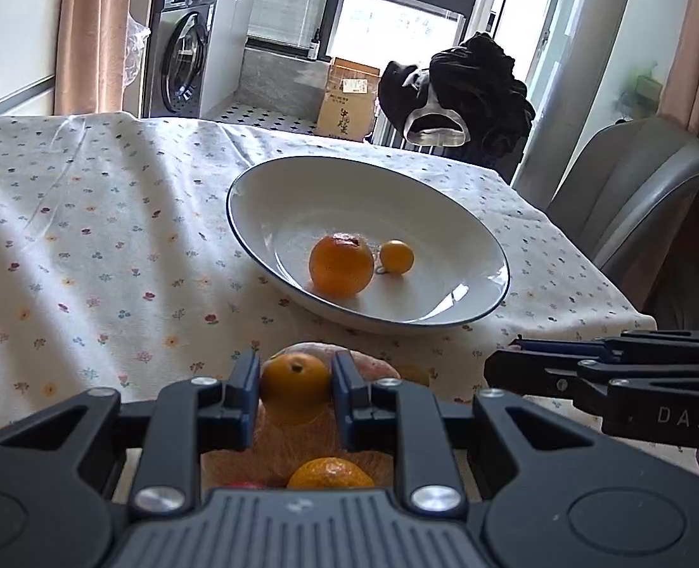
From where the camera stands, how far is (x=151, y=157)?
1.228 feet

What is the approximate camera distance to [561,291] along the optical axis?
404mm

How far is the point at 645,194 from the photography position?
899 millimetres

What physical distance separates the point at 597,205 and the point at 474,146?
0.38m

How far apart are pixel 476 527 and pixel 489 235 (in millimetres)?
326

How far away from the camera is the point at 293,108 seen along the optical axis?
8.993 feet

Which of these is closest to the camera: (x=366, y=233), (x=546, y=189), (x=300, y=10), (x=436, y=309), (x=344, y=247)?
(x=344, y=247)

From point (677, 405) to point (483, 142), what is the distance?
1170mm

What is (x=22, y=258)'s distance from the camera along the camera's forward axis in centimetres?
23.5

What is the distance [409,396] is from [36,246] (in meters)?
0.27

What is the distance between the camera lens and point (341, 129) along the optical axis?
246.9 centimetres

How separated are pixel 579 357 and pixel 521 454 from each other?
12.8 cm

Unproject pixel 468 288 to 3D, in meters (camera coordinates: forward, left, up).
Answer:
(0.335, -0.086, -0.004)

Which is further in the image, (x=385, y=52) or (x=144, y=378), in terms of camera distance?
(x=385, y=52)

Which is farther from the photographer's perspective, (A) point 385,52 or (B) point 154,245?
(A) point 385,52

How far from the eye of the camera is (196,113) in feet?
6.68

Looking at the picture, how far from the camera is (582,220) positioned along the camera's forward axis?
47.32 inches

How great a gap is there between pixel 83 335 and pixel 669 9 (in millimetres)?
1525

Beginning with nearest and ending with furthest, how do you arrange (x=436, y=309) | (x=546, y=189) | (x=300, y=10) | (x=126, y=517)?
1. (x=126, y=517)
2. (x=436, y=309)
3. (x=546, y=189)
4. (x=300, y=10)

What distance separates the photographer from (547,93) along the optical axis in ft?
4.12

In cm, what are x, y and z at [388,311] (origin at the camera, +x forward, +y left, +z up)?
(30.8, -2.5, -1.8)

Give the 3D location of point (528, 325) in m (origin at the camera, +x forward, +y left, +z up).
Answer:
(0.343, -0.138, -0.033)

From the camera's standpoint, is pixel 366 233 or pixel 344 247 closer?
pixel 344 247
